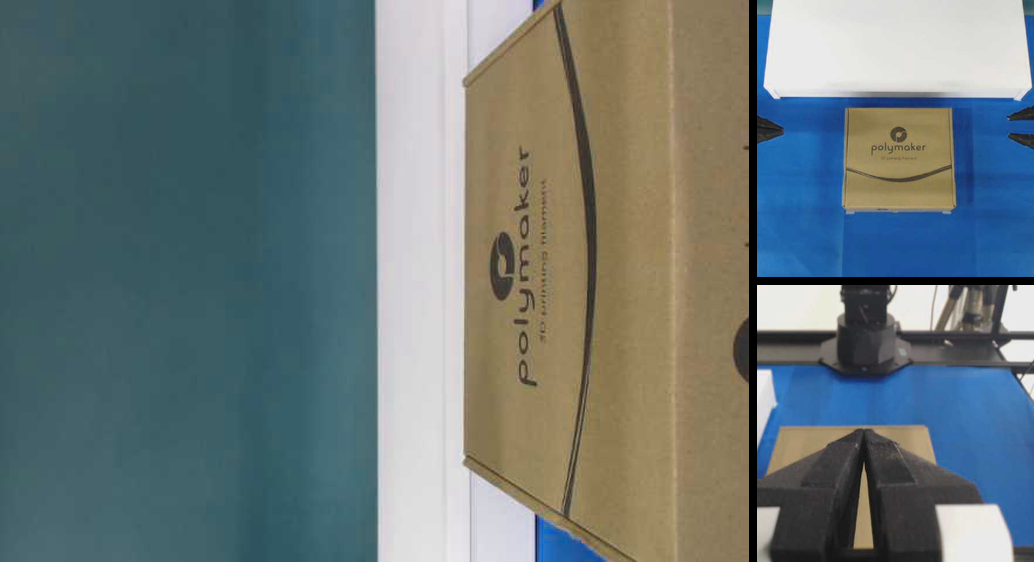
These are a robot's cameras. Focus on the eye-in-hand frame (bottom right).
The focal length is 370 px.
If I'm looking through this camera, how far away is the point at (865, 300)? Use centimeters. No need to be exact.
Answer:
65 centimeters.
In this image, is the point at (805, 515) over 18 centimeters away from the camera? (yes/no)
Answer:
No.
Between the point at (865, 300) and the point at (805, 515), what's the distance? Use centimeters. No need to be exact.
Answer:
62 centimeters.
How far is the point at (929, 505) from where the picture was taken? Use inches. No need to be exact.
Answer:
3 inches.
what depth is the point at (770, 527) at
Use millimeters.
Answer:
75 millimeters.
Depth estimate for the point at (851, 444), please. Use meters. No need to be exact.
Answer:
0.13 meters.
